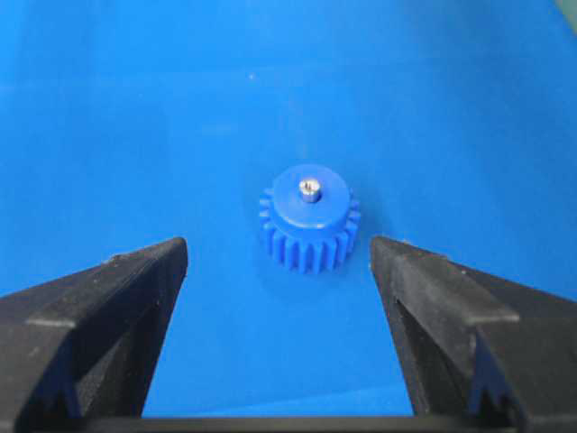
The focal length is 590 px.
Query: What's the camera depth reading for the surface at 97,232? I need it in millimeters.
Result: Roughly 389mm.
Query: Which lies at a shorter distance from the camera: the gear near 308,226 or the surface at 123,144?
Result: The gear near 308,226.
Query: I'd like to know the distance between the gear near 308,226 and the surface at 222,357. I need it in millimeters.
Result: Roughly 92mm.
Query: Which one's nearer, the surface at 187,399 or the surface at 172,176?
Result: The surface at 187,399.
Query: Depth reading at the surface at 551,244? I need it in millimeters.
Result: Roughly 389mm.
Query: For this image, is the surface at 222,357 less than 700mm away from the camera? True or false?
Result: True.
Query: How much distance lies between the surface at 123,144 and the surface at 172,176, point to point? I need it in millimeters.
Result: Roughly 49mm.
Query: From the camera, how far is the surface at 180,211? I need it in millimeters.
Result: Roughly 401mm.
